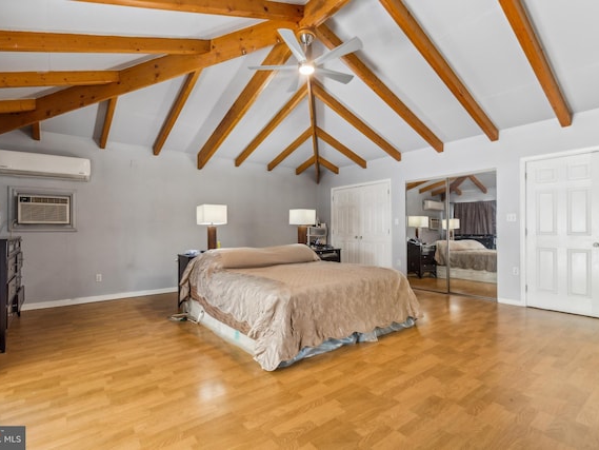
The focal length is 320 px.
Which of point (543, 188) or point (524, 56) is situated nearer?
point (524, 56)

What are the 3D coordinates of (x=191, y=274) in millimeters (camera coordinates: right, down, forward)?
(-1308, 596, 3803)

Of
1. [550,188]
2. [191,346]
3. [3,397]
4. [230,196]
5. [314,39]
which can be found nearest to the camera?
[3,397]

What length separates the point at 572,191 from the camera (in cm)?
418

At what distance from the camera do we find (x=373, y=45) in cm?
359

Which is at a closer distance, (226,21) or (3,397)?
(3,397)

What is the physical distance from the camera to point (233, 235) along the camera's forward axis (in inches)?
249

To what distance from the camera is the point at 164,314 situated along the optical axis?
4067mm

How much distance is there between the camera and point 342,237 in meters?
7.19

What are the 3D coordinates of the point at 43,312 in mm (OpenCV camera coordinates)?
(-3406, 1163, 4142)

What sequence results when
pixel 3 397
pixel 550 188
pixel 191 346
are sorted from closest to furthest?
pixel 3 397
pixel 191 346
pixel 550 188

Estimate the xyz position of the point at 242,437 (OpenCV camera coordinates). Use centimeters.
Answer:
(-30, 111, 166)

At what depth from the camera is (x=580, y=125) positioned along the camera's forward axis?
412cm

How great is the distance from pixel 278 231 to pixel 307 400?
508 cm

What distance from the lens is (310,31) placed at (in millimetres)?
3193

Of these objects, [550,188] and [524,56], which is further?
[550,188]

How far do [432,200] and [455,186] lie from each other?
0.44 m

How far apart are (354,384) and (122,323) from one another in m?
2.85

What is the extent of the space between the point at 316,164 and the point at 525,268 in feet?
14.0

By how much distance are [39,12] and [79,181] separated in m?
2.90

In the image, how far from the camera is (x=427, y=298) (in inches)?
196

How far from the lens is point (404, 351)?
284 cm

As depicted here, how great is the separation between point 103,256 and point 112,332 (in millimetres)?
1965
